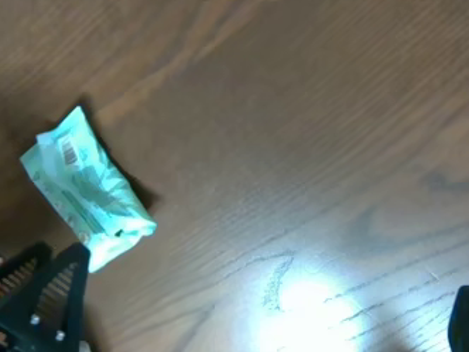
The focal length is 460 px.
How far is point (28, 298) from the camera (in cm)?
28.6
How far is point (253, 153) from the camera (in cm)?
38.3
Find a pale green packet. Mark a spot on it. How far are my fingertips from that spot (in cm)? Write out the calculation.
Where the fingertips would meet: pixel (209, 332), depth: about 9.5 cm
Pale green packet: pixel (75, 174), depth: about 39.8 cm
Ahead = object depth - fingertip depth = 39.8 - 9.5 = 30.3 cm
Right of the fingertips: about -11.7 cm
Down from the fingertips: about -2.5 cm
Distance = sqrt(ahead^2 + right^2 + down^2) = sqrt(30.3^2 + (-11.7)^2 + (-2.5)^2) = 32.6 cm
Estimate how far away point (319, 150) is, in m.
0.371
